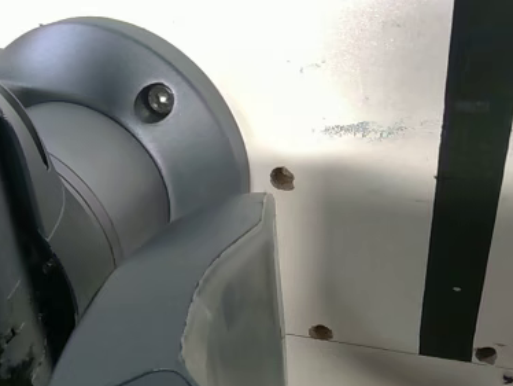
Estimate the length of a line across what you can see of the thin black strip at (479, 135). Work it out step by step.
Real size ≈ 2.0 cm
Endpoints: (442, 129), (509, 140)
Apparent size = sqrt((509 - 442)^2 + (140 - 129)^2) = 68 px
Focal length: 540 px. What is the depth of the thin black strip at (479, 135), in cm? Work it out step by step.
Distance from the camera = focal length * real size / apparent size = 540 * 2.0 / 68 = 15.9 cm
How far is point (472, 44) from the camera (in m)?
0.149
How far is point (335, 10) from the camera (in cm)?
15.5
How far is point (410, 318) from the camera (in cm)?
20.6
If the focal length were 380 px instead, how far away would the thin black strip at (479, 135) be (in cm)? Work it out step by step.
Distance from the camera = focal length * real size / apparent size = 380 * 2.0 / 68 = 11.2 cm
